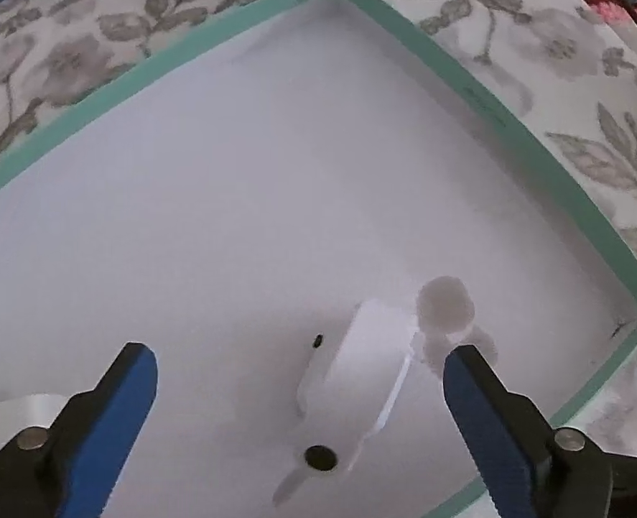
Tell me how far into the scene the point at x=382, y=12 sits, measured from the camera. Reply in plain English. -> The camera is 19.5 cm from the point at x=382, y=12.
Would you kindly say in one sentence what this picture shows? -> The picture shows a gripper with blue pads above a white object on a green-edged white surface, with floral fabric around it.
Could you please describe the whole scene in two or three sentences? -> A white surface bordered with green strips lies on top of a pale fabric with a grey floral pattern. On the white surface is a white object with a dark round spot at one end, next to some greyish patches. Two black gripper fingers with blue inner pads reach in from the lower left and lower right.
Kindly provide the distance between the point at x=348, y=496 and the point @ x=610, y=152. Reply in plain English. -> My estimate is 20.5 cm.
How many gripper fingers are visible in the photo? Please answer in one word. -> Two
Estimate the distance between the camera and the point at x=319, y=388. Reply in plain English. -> It's about 12.0 cm away.
